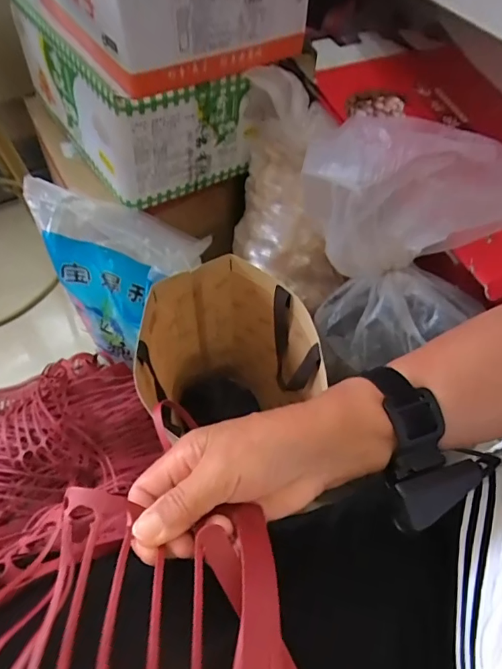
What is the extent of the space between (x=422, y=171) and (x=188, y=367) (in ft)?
1.580

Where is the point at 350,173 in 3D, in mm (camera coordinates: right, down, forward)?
(110, -178, 512)

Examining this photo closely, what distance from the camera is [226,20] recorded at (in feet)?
2.066

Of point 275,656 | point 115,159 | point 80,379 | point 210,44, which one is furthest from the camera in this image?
point 80,379

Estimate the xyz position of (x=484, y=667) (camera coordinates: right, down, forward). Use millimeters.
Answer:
(132, 188, 254)

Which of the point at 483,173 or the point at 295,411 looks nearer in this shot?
the point at 295,411

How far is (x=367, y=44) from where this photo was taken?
806 mm

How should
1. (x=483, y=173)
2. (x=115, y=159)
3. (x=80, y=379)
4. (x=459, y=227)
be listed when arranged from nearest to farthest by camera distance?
(x=483, y=173), (x=459, y=227), (x=115, y=159), (x=80, y=379)

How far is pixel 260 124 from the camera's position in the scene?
0.751m

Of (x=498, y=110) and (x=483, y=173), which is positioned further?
(x=498, y=110)

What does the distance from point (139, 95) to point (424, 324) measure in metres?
0.514

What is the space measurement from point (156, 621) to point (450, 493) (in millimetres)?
196

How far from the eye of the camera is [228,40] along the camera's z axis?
0.655 metres

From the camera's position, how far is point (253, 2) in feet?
2.047

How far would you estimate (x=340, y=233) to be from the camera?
58.2 cm

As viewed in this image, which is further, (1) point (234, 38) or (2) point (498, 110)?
(2) point (498, 110)

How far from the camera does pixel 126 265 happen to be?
30.25 inches

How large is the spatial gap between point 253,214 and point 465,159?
0.415m

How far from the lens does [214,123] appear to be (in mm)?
750

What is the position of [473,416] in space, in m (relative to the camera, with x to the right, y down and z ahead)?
(0.153, 0.056, 0.313)

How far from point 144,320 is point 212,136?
1.139 ft

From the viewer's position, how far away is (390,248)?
1.929 feet

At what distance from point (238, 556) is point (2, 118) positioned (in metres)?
1.431
